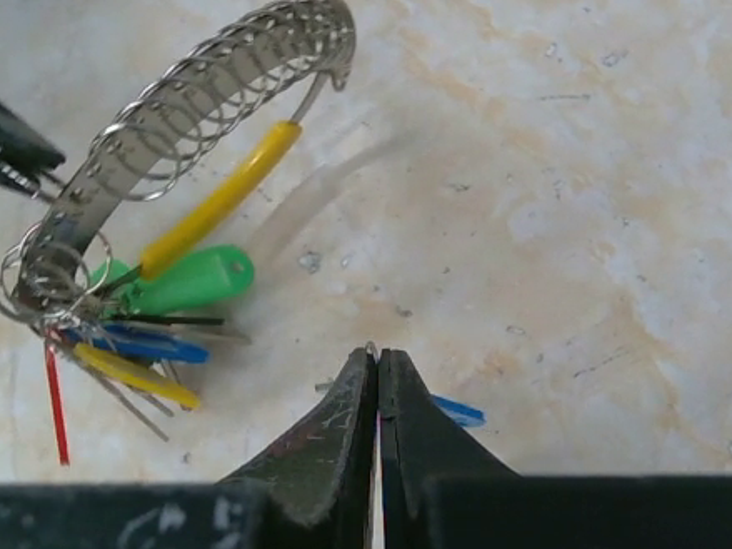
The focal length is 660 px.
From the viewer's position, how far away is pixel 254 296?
265mm

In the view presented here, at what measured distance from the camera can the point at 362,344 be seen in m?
0.25

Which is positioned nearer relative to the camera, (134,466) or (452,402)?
(452,402)

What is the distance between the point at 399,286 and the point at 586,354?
74 mm

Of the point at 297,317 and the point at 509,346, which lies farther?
the point at 297,317

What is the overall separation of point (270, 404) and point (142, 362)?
51 mm

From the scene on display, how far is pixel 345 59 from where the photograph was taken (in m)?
0.23

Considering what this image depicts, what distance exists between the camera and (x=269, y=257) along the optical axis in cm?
26.8

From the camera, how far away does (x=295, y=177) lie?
273mm

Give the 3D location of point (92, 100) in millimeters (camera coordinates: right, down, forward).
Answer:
(-125, -80, 305)

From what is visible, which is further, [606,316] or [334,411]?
[606,316]

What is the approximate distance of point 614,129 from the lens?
24.8cm

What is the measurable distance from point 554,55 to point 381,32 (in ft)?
0.24

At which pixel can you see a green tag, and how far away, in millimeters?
(192, 279), 242 millimeters

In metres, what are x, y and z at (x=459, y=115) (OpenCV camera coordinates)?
(0.038, -0.064, 0.264)

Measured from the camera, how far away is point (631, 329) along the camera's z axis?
23.0 centimetres

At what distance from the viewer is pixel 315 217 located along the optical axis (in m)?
0.27

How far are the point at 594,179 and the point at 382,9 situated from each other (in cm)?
11.8
